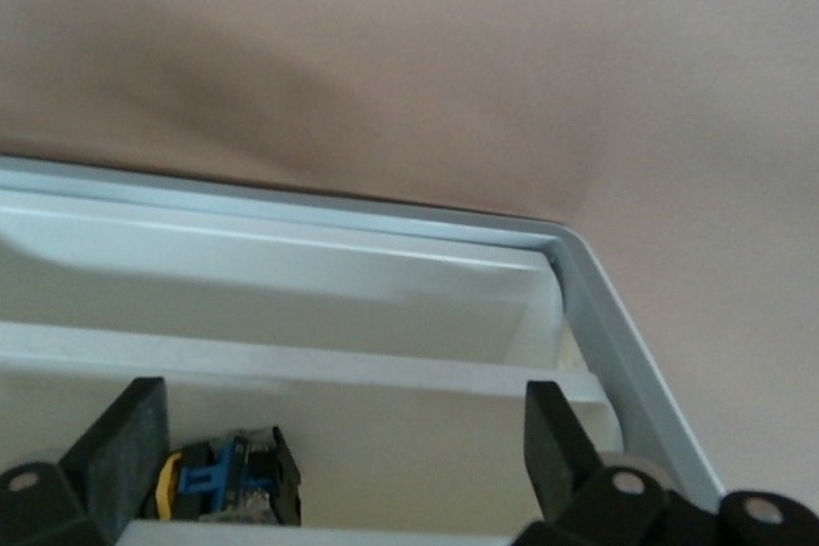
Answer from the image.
Depth of the open white drawer near (270, 272) from the viewer?
Answer: 25.4 cm
How far laterally do the gripper fingers have to travel to be aligned with the open white drawer near (270, 272)?
Answer: 3.7 cm left
How much higher or lower than the tool line is the open white drawer near (270, 272), as seen by the wrist camera?
Answer: 1.7 cm up
